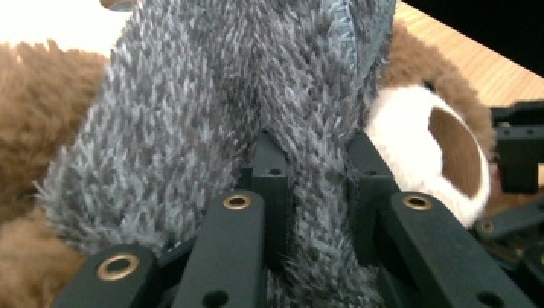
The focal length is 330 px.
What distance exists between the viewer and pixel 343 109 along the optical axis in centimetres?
9.1

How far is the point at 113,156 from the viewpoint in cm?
9.4

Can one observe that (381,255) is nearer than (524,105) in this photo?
Yes

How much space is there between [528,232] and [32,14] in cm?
40.9

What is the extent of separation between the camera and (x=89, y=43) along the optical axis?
29.5 centimetres

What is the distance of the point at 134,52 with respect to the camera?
0.103 m

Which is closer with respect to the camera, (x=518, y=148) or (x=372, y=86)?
(x=372, y=86)

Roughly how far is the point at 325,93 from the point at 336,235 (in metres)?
0.038

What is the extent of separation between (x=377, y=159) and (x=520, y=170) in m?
0.149

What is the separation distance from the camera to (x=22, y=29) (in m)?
0.300

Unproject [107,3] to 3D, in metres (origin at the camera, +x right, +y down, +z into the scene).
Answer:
(-0.163, -0.149, 0.336)

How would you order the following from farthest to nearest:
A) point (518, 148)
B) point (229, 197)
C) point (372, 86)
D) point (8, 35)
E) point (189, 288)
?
point (8, 35) → point (518, 148) → point (372, 86) → point (229, 197) → point (189, 288)

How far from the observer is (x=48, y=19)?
31.1cm

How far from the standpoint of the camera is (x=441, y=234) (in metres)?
0.062

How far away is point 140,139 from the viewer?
9.6 cm

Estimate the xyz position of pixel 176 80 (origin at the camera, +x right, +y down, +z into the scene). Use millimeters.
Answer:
(-29, -22, 102)

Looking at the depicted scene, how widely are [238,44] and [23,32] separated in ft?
0.951

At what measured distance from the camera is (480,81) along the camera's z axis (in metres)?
0.306

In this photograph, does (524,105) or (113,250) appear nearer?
(113,250)

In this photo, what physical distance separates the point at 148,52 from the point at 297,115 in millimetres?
51

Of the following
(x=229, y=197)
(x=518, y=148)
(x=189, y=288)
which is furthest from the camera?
(x=518, y=148)

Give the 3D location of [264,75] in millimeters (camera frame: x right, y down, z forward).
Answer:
(-2, -23, 98)

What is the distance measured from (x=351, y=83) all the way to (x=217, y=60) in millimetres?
43
